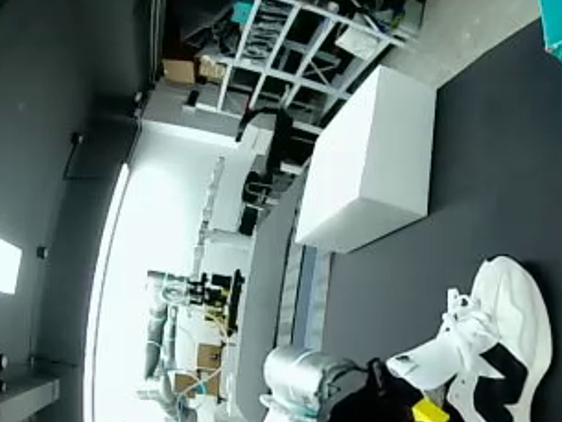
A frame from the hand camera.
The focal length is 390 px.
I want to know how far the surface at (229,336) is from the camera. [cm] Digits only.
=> 403.1
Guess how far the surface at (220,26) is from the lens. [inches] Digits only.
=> 141.2
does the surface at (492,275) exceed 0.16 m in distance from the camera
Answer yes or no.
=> yes
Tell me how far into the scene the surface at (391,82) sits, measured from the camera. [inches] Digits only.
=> 28.9
